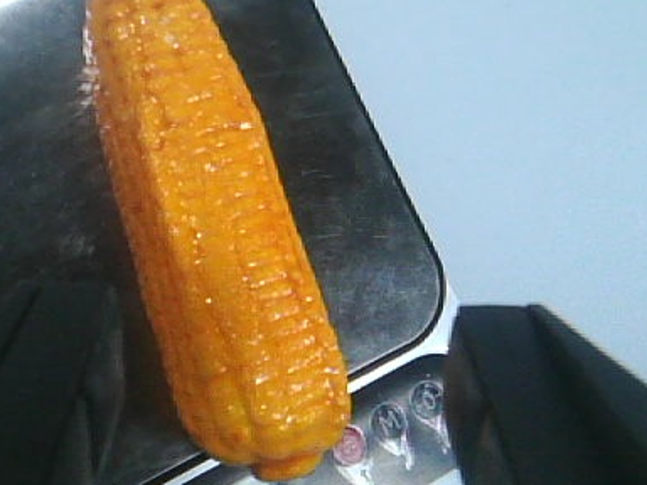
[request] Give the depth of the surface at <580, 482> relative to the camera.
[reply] 0.086 m
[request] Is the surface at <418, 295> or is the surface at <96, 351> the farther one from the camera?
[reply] the surface at <418, 295>
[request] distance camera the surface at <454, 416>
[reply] 0.111 m
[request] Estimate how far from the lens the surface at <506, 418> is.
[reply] 0.093 m
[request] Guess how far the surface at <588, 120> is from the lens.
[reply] 0.319 m
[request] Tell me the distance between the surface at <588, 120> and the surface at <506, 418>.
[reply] 0.249 m
